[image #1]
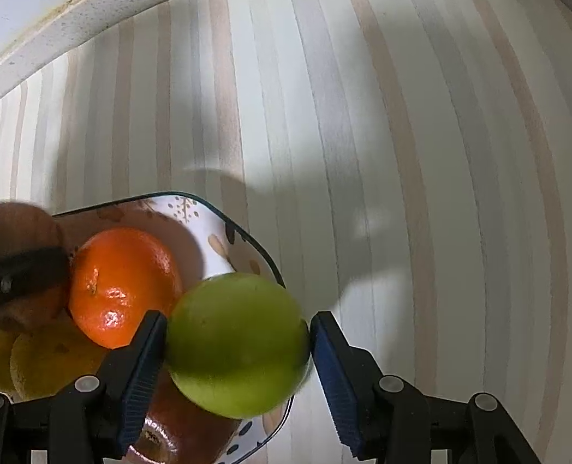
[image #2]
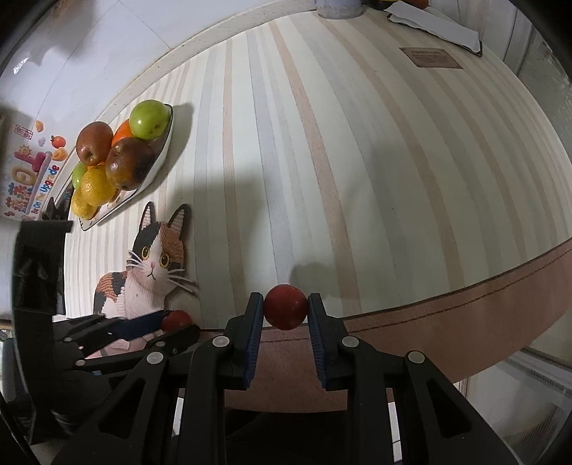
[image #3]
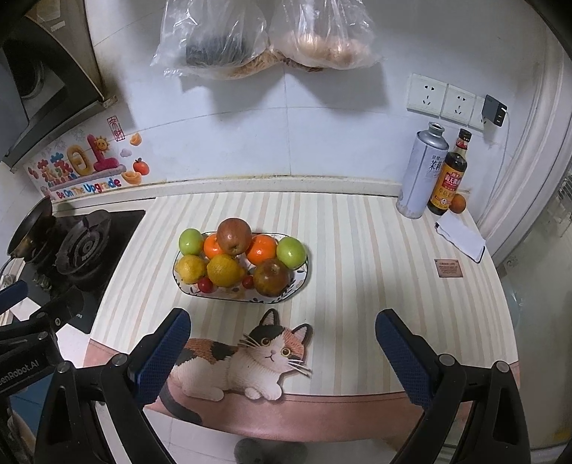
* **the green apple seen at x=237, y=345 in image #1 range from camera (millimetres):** 92
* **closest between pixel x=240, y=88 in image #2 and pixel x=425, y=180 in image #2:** pixel x=425, y=180 in image #2
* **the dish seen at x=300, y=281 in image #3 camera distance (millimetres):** 413
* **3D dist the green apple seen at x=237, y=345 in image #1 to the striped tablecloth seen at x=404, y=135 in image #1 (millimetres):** 137
